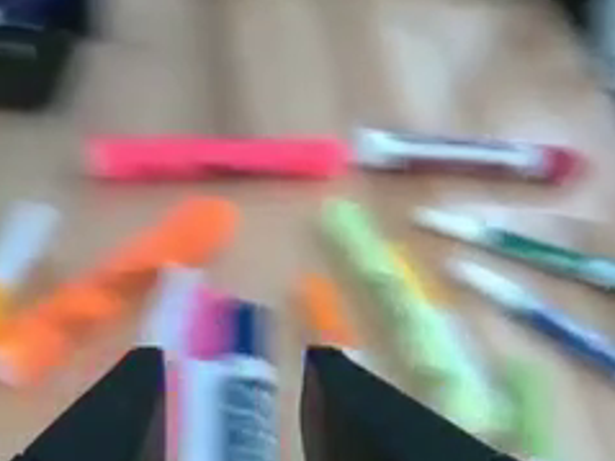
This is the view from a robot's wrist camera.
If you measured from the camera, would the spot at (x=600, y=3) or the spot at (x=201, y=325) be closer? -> The spot at (x=201, y=325).
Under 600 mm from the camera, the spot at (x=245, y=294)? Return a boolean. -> True
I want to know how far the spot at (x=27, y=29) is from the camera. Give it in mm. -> 330 mm.
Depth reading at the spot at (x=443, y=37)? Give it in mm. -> 527 mm.
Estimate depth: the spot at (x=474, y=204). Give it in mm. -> 417 mm.
